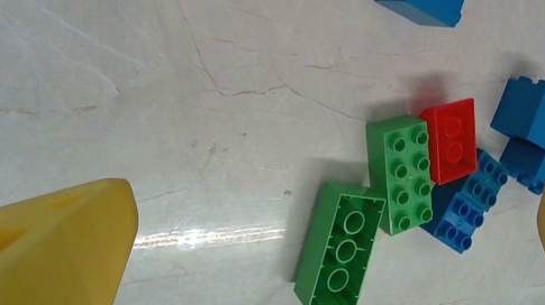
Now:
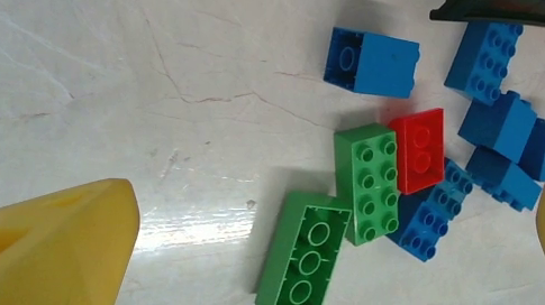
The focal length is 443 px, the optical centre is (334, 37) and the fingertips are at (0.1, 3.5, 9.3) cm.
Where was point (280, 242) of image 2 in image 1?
[316, 231]
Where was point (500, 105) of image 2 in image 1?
[532, 95]
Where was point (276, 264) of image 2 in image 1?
[314, 252]
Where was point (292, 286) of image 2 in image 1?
[330, 273]
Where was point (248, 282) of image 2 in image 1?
[287, 270]
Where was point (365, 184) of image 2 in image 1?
[398, 174]
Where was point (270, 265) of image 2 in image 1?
[307, 253]
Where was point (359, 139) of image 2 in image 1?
[390, 129]
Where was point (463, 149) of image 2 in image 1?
[496, 141]
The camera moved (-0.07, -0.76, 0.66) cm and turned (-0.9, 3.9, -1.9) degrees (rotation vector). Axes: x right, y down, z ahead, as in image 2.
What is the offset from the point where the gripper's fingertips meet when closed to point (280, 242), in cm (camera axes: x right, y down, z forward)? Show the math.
In image 1: (316, 231)
Lens distortion: small
With the camera's turn undone = (316, 231) rotated by (0.9, -3.9, 1.9) degrees = (280, 223)
Disparity in y = 223 - 242 = -19 px
Pixels from centre = 223 - 37 = 186 px
Depth = (focal length * move down - pixels from centre * move ahead) / disparity = (443 * (-0.76) - 186 * 0.66) / (-19) = (-336.68 - 122.76) / (-19) = -459.44 / (-19) = 24.2 cm
Right of the camera = (x - centre x) * depth / focal length = (280 - 334) * 24.2 / 443 = -2.9 cm
Down from the camera = (y - centre y) * depth / focal length = (242 - 37) * 24.2 / 443 = 11.2 cm
From the fingertips = (right, down, depth) - fingertips = (-2.9, 11.2, 24.2) - (0.1, 3.5, 9.3) = (-3.0, 7.7, 14.9) cm
Between the fingers? no
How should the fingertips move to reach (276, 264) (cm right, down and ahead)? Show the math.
In image 1: (314, 252)
Lens distortion: small
With the camera's turn undone = (314, 252) rotated by (0.9, -3.9, 1.9) degrees = (277, 243)
Disparity in y = 243 - 264 = -21 px
Pixels from centre = 243 - 37 = 206 px
Depth = (focal length * move down - pixels from centre * move ahead) / disparity = (443 * (-0.76) - 206 * 0.66) / (-21) = (-336.68 - 135.96) / (-21) = -472.64 / (-21) = 22.5 cm
Right of the camera: about -2.9 cm
Down from the camera: about 11.7 cm
From the fingertips = (right, down, depth) - fingertips = (-2.9, 11.7, 22.5) - (0.1, 3.5, 9.3) = (-3.0, 8.2, 13.2) cm
Between the fingers? no
